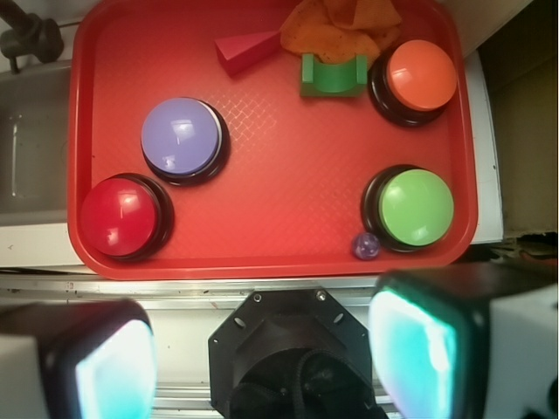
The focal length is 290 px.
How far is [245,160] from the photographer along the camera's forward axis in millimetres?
291

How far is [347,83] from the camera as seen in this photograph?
27.6cm

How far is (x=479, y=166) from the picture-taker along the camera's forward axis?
0.992 ft

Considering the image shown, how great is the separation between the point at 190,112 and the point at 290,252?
0.537ft

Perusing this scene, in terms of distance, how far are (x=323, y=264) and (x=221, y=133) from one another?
0.521 ft

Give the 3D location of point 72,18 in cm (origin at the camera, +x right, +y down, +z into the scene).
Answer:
(-21.5, -21.8, 29.3)

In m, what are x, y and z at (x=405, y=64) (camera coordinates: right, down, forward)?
(0.135, -0.144, 0.267)

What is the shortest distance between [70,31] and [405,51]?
1.176ft

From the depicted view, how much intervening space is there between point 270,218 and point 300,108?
11.8cm

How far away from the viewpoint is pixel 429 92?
0.27 m

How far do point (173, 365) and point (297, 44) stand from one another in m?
0.35

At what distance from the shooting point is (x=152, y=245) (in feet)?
0.89

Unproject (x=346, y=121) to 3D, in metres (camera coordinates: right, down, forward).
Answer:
(0.084, -0.095, 0.296)

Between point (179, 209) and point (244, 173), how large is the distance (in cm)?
7.4

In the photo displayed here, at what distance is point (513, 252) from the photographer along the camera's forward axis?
0.29 m

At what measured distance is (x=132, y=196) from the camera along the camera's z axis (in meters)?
0.26

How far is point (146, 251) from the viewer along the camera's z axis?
271 mm

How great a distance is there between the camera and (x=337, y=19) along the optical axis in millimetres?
277
